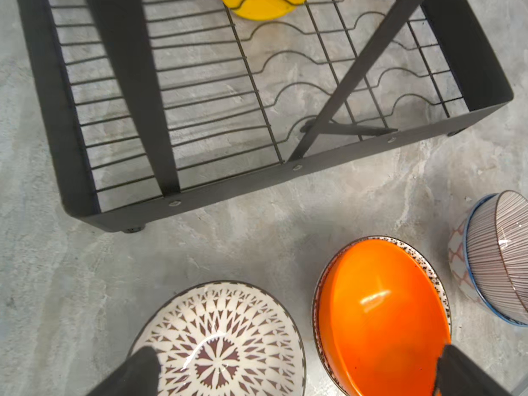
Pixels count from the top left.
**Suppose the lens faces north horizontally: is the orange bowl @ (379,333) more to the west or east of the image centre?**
East.

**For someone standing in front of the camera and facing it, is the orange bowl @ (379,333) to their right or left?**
Left.

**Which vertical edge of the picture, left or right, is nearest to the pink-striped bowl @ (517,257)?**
Right.

